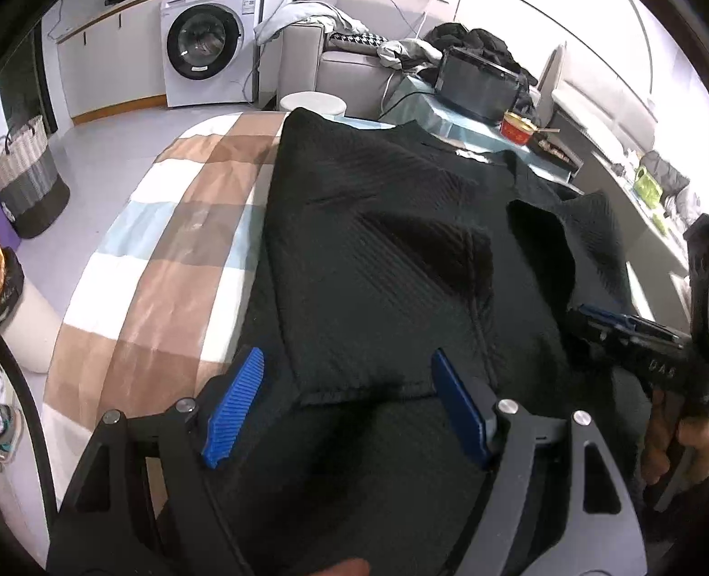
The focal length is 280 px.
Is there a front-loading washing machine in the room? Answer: Yes, a white one stands against the back wall.
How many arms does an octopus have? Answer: An octopus has eight arms.
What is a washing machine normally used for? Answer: It is normally used for cleaning dirty clothes and other fabrics.
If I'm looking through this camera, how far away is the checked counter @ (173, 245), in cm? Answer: 19.3 cm
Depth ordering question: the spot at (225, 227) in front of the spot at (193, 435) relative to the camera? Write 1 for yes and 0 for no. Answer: 0
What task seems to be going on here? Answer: Someone seems to be folding a piece of dark clothing using hand-held grippers.
